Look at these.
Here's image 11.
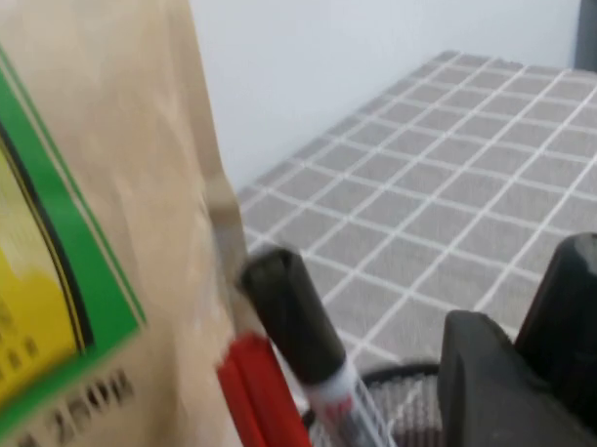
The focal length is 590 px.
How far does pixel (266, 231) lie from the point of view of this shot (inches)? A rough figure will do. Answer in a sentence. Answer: From the look of it, pixel (266, 231) is 17 inches from the camera.
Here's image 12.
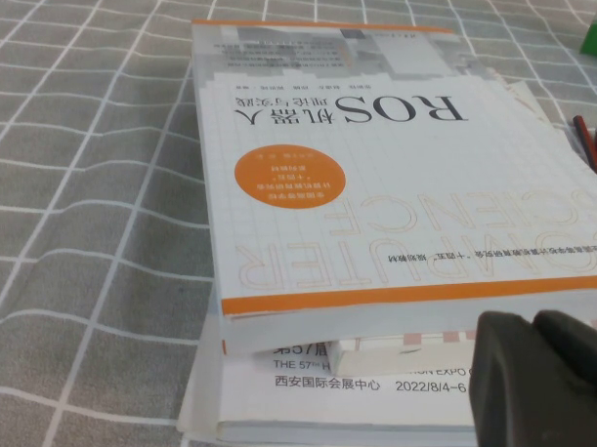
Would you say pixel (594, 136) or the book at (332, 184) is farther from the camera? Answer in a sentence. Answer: When pixel (594, 136) and the book at (332, 184) are compared by camera distance, the farther is pixel (594, 136).
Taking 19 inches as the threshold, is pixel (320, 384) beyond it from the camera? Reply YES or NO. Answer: NO.
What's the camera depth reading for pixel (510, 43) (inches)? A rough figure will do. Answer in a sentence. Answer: The estimated depth of pixel (510, 43) from the camera is 23 inches.
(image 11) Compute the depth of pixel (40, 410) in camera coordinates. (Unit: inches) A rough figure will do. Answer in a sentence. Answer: The estimated depth of pixel (40, 410) from the camera is 5 inches.
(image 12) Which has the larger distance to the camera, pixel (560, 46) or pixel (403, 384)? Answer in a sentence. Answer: Between pixel (403, 384) and pixel (560, 46), the one that lies farther from the camera is pixel (560, 46).
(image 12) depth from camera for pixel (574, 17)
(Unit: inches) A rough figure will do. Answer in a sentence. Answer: The distance between the lens and pixel (574, 17) is 26 inches.
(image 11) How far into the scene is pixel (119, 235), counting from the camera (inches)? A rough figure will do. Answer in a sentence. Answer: Measured from the camera, pixel (119, 235) is 6 inches away.
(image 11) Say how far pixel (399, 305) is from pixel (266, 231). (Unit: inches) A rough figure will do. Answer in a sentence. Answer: The actual distance between pixel (399, 305) and pixel (266, 231) is close to 5 inches.
